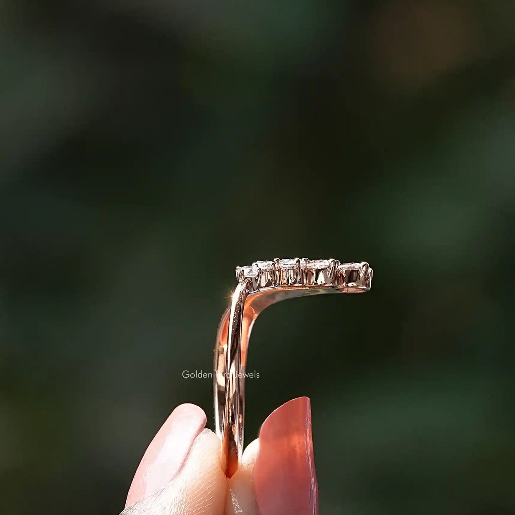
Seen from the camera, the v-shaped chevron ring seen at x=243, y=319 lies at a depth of 4.3 inches.
